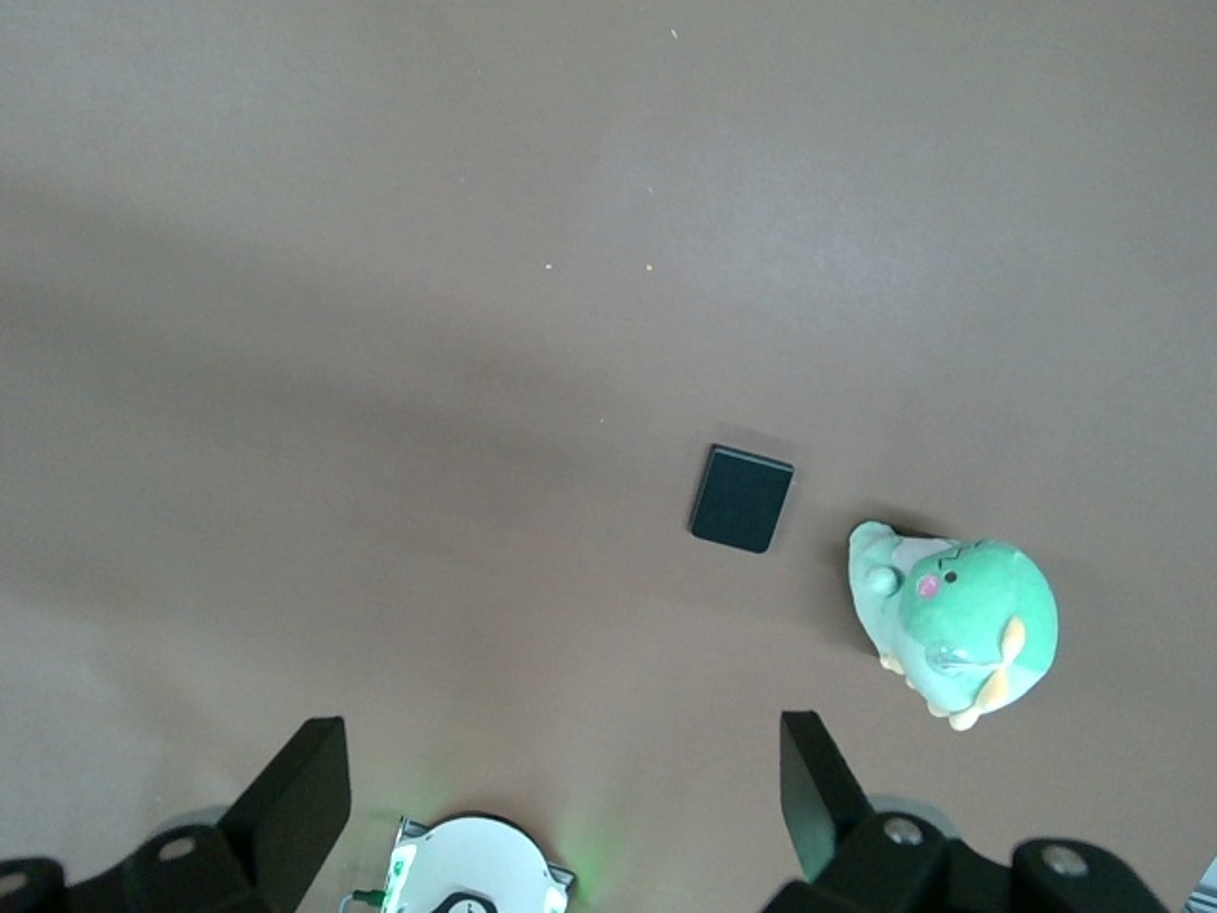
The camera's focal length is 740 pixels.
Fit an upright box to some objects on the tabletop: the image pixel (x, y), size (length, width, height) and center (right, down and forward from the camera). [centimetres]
- green plush toy: [970, 628], [11.9, 9.8, 18.2], [25.3, 10.8, 56.4] cm

